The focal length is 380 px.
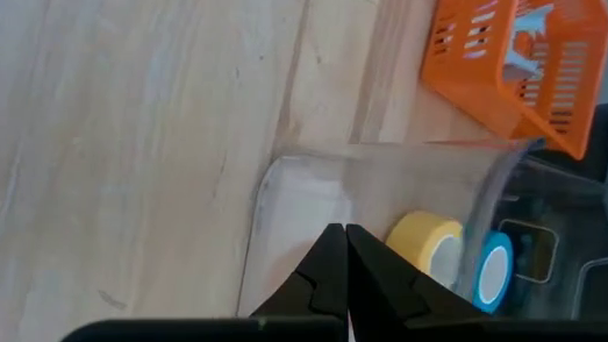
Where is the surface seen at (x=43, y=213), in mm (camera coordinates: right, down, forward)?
(-86, 14, 123)

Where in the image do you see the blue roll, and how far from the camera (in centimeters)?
(494, 271), 26.8 centimeters

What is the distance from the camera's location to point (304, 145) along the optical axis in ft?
0.61

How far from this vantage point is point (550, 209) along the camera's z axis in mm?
292

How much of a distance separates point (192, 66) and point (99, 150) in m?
0.05

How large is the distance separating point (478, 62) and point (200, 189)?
0.17 meters

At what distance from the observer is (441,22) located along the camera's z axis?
0.757 feet

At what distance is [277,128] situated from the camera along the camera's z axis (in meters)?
0.18

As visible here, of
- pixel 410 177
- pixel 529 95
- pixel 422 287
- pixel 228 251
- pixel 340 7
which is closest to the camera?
pixel 422 287

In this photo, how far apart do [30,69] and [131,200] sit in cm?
5.3

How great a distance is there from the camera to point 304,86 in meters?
0.18

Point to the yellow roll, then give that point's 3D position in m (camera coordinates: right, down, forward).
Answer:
(427,243), at (0.070, 0.041, 0.214)

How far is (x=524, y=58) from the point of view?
1.027 feet

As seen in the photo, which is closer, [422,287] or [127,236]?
[422,287]

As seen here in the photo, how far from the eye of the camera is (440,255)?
226 millimetres

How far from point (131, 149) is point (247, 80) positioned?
55 mm

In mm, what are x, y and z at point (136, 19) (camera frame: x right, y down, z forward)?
(-59, -54, 133)

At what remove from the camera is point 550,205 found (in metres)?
0.29

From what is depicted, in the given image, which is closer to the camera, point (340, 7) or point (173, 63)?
point (173, 63)
